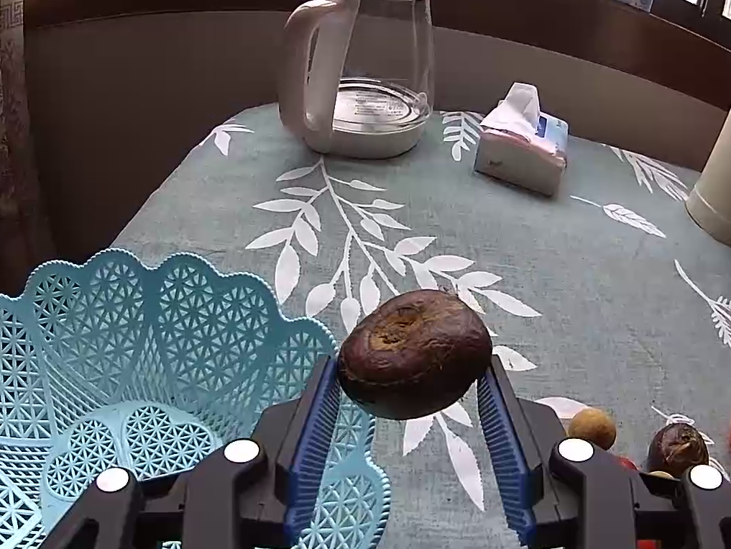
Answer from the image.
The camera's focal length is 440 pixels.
If this scene were split into depth-ordered layers for compositing, would the layer for the tissue pack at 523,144 sit below the layer for the dark brown fruit at 415,355?
=> yes
Which side of the frame, right or left, is free of the tissue pack?
=> left
Once the photo is flipped top to bottom, which side of the frame holds the tissue pack, right or left?
=> right
Suppose the light blue lattice basket at 112,362 and a cup placed at the exact middle of the image trade positions. Which way does the light blue lattice basket at 112,362 travel, right or left?
=> right
Between saying the light blue lattice basket at 112,362 is on the photo's right and saying it is on the photo's left, which is the mistake, the first or the second?
=> the first
Placing ten identical items end to end, which would make the longer row: ten of the tissue pack or the dark brown fruit at 415,355?
=> the tissue pack
